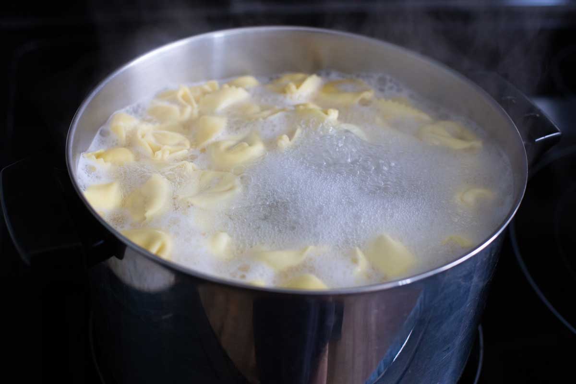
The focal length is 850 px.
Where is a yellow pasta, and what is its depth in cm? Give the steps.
Location: (282, 257)
Edges: (255, 258), (307, 255)
Span in pixels = √((307 - 255)² + (258 - 255)²) = 52 px
Actual span ≈ 2.9 cm
Depth = focal length × actual span / span in pixels = 850 × 2.9 / 52 = 47.4 cm
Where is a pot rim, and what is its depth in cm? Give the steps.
Location: (276, 288)
Edges: (69, 136), (518, 202)
Span in pixels = √((518 - 69)² + (202 - 136)²) = 454 px
Actual span ≈ 21.6 cm
Depth = focal length × actual span / span in pixels = 850 × 21.6 / 454 = 40.4 cm
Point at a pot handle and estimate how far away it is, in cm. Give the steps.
Location: (520, 113)
Edges: (478, 71), (550, 147)
Span in pixels = √((550 - 478)² + (147 - 71)²) = 105 px
Actual span ≈ 6.4 cm
Depth = focal length × actual span / span in pixels = 850 × 6.4 / 105 = 51.8 cm
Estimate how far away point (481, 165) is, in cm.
54.6
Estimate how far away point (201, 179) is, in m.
0.517
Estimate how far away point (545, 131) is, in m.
0.498
